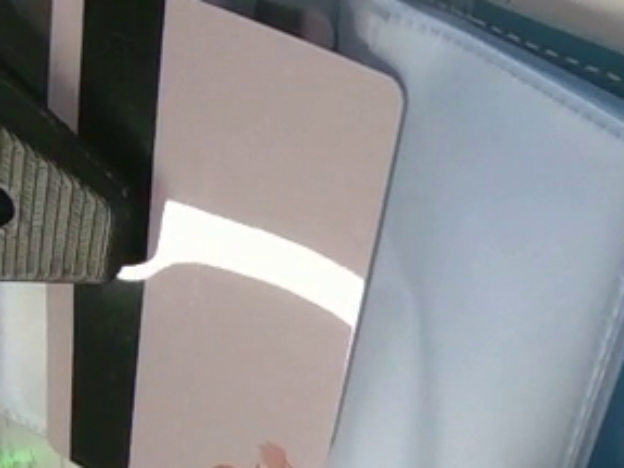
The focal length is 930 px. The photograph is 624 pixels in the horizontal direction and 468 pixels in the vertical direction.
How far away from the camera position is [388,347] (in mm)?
111

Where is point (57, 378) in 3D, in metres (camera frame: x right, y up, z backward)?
(-0.041, -0.024, -0.164)

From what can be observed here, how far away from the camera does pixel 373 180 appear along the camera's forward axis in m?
0.11

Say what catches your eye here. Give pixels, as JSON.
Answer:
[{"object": "clear inner sleeves", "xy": [514, 295]}]

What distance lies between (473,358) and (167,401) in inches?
2.53

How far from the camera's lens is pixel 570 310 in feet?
0.28

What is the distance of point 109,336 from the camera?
15.3 centimetres

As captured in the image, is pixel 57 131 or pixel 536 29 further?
pixel 57 131

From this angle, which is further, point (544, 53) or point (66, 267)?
point (66, 267)

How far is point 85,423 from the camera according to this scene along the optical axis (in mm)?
162

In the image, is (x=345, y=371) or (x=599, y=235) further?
(x=345, y=371)

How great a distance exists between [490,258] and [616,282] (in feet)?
0.06

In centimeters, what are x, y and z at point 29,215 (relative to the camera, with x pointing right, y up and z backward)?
(-3.9, 0.2, -14.4)

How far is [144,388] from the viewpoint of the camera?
150 mm

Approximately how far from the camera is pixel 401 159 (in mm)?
107

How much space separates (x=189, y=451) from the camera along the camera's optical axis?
0.15 meters

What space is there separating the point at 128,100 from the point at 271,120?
0.03 metres
